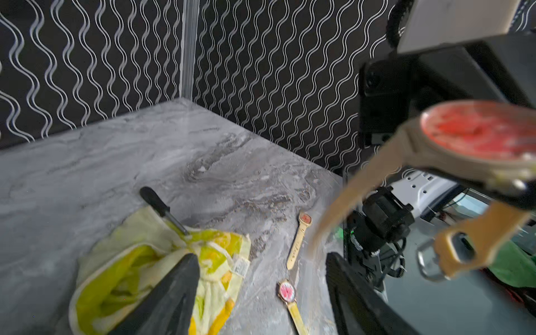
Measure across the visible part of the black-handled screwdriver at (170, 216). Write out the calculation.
True span ≈ 13.6 cm
Opposite edges: (141, 188), (188, 234)
Apparent span = √((188 − 141)² + (234 − 188)²) = 66 px
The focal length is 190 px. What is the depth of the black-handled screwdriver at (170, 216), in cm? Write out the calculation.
Distance = focal length × true span / apparent span = 190 × 13.6 / 66 = 39.2 cm
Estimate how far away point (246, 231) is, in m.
0.40
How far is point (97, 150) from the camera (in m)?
0.44
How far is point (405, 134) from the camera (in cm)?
6.6
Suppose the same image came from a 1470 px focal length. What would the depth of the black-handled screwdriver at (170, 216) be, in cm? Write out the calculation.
Distance = focal length × true span / apparent span = 1470 × 13.6 / 66 = 302.9 cm
